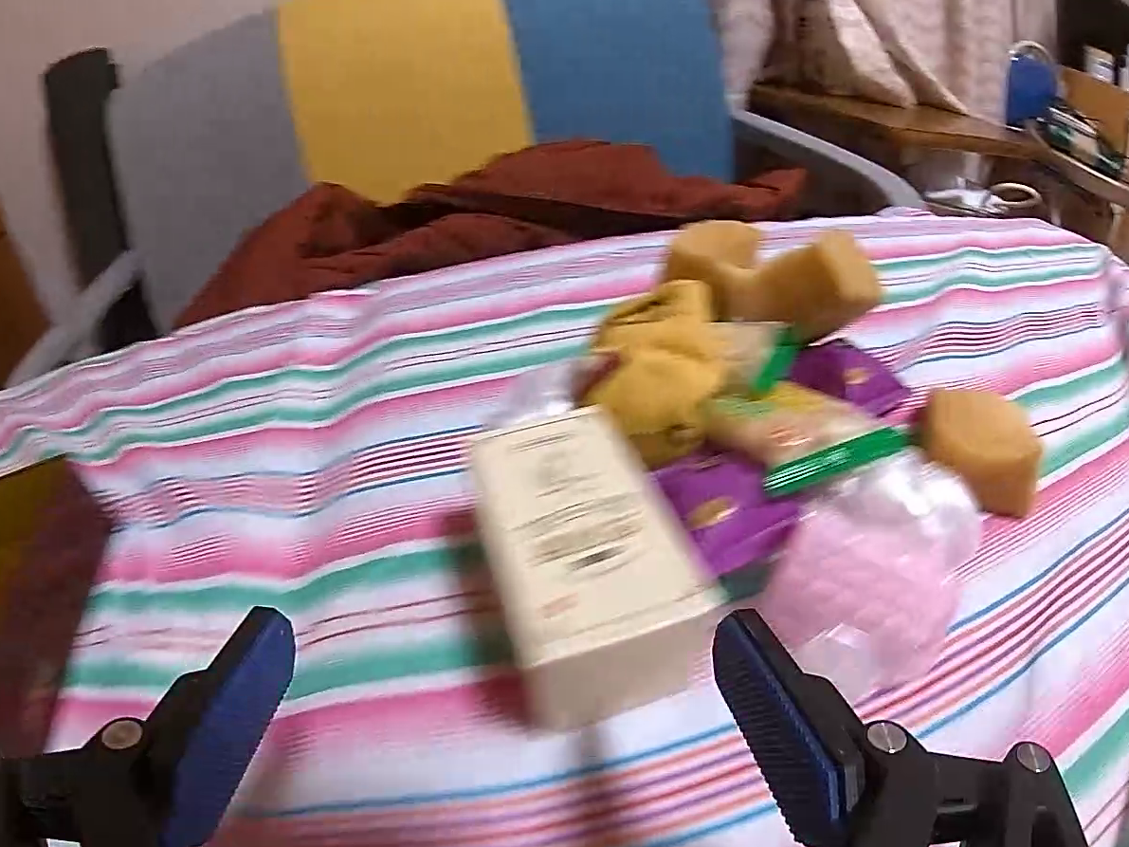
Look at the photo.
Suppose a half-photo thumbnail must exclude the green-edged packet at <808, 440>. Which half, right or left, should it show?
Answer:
left
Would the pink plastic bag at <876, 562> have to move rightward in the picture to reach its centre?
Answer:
no
